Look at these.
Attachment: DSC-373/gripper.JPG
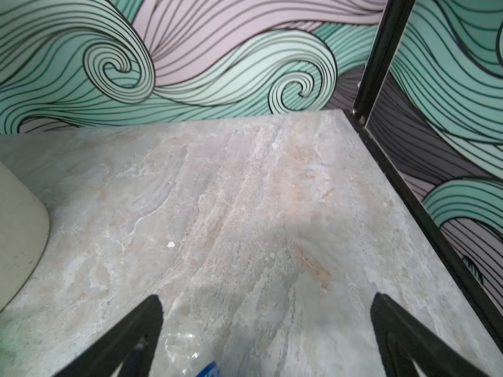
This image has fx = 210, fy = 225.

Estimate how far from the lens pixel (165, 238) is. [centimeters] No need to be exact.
Roughly 27 centimetres.
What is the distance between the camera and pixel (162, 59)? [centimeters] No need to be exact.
Roughly 38 centimetres.
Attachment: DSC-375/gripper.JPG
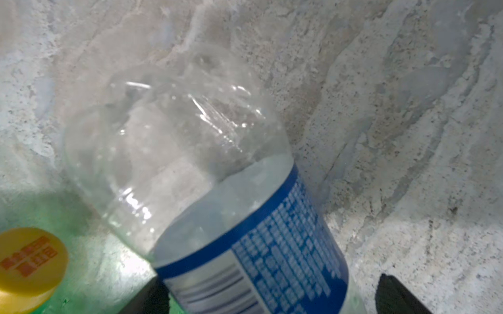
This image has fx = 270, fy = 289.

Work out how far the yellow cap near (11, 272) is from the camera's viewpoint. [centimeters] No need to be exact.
Roughly 11 centimetres.
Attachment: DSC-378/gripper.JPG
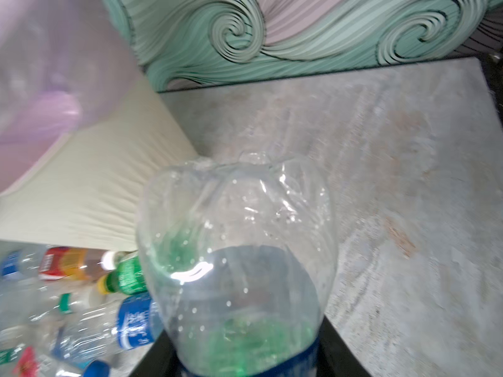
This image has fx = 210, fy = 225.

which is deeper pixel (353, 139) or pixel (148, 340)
Pixel (353, 139).
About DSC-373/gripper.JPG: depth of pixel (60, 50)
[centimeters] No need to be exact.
Roughly 36 centimetres.
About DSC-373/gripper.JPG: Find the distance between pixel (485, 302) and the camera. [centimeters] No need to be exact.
Roughly 23 centimetres.
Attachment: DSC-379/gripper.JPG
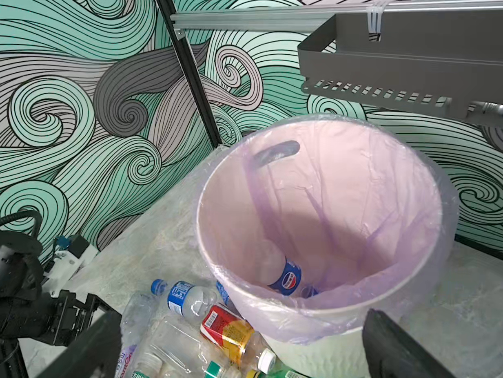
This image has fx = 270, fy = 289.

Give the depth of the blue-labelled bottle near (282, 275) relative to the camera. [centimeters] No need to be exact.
Roughly 53 centimetres.
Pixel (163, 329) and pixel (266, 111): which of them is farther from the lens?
Pixel (266, 111).
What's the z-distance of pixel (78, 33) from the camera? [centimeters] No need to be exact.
Roughly 58 centimetres.
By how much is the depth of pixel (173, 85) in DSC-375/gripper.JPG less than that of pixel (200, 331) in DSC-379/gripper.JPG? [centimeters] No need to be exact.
38 centimetres.
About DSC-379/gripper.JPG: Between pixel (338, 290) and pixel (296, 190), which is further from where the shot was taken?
Pixel (296, 190).
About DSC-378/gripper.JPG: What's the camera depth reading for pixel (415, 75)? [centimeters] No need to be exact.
Roughly 38 centimetres.
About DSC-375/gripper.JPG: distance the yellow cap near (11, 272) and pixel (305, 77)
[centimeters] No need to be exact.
Roughly 14 centimetres.
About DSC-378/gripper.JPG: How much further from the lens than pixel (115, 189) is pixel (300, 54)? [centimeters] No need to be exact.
Roughly 22 centimetres.
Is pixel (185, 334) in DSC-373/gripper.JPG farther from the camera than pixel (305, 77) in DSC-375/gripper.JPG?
Yes.
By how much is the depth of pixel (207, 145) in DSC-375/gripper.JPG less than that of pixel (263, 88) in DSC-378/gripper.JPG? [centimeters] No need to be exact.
33 centimetres.
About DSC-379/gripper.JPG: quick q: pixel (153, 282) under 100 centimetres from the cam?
Yes.
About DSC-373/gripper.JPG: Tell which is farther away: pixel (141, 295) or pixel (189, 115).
Pixel (189, 115).
